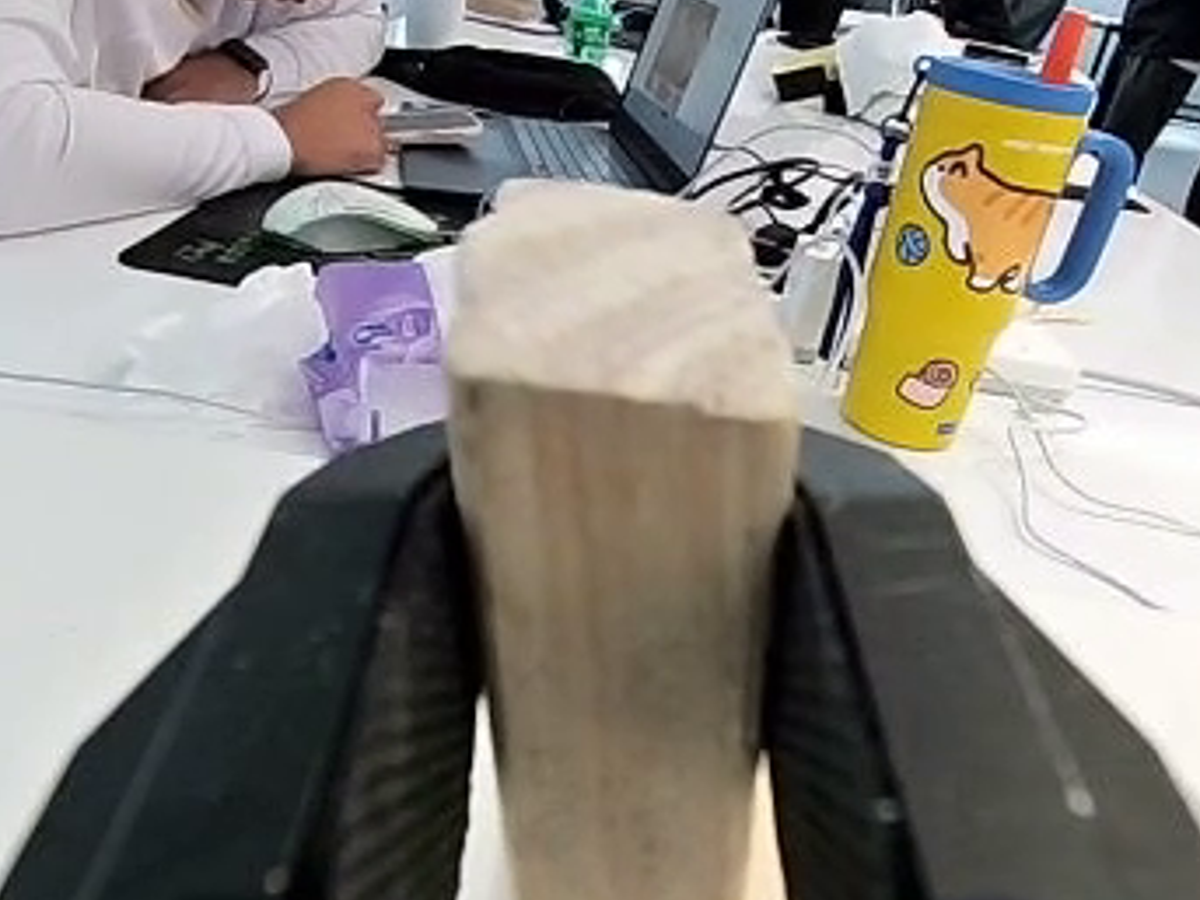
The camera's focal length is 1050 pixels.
What's the distance between the yellow cup @ x=995, y=141 and the laptop @ x=715, y=1 in cm? Round it. -> 53
real length of the yellow cup @ x=995, y=141 in cm? Round it. -> 21
Okay, the yellow cup @ x=995, y=141 versus the laptop @ x=715, y=1: which one's closer to the camera? -> yellow cup
